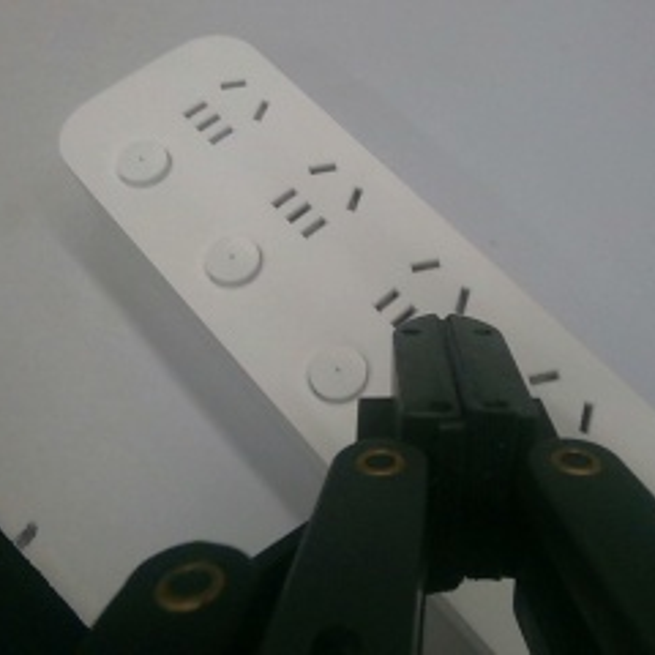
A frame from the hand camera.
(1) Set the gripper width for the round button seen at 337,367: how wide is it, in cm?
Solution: About 1.4 cm
